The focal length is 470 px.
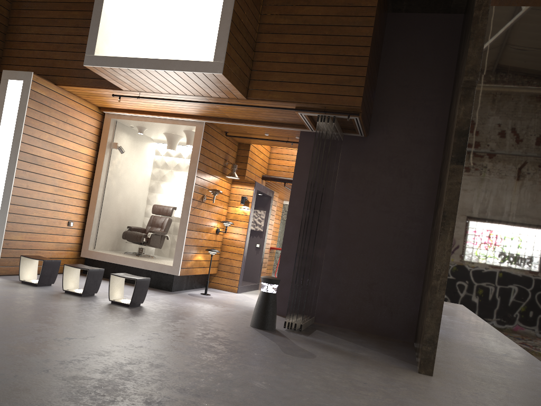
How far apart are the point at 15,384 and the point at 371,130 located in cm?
604

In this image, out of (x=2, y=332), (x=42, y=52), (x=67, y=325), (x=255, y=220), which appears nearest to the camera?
(x=2, y=332)

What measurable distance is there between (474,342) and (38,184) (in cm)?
771

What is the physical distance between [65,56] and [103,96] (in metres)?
0.81

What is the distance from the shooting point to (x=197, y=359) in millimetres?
4247

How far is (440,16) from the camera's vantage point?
286 inches

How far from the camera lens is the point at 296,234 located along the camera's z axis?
7.64 metres

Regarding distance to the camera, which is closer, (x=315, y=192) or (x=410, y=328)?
(x=315, y=192)

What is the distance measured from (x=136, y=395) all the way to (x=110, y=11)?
17.4 ft

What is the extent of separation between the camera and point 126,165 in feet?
30.4

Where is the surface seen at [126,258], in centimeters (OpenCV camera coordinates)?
(-256, 57, 831)

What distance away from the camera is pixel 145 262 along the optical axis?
8.20 m

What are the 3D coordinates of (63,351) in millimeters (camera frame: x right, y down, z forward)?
(-1708, 1028, 3855)

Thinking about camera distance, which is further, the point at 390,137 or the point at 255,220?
the point at 255,220

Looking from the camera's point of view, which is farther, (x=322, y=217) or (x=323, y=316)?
(x=323, y=316)

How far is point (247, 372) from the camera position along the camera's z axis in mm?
4089

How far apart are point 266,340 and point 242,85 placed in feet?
11.0

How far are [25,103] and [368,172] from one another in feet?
17.4

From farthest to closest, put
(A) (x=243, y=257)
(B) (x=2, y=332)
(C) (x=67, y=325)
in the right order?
(A) (x=243, y=257) → (C) (x=67, y=325) → (B) (x=2, y=332)

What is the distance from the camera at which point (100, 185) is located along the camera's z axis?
8.60 meters

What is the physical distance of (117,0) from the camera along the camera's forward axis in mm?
6451

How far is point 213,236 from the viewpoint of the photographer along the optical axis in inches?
363

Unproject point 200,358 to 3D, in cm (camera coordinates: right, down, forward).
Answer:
(-64, 121, 430)
